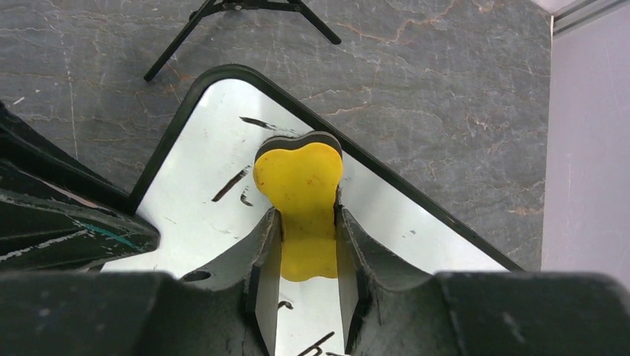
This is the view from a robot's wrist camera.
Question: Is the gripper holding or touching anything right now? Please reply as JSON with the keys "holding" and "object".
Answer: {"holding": true, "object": "yellow eraser with a dark underside"}

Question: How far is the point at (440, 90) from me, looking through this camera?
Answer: The point at (440, 90) sits about 38.7 centimetres away.

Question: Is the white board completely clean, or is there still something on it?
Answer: The board is not clean, as it still has several dark marks on it.

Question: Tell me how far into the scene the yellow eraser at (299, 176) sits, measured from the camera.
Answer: It's about 13.2 centimetres away.

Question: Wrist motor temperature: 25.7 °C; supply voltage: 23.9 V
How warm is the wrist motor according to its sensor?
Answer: 25.7 °C

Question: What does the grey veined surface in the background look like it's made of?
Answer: Marble or similar stone

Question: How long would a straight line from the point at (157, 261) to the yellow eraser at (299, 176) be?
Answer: They're about 10.0 centimetres apart.

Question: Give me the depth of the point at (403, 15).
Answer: About 37.7 centimetres.

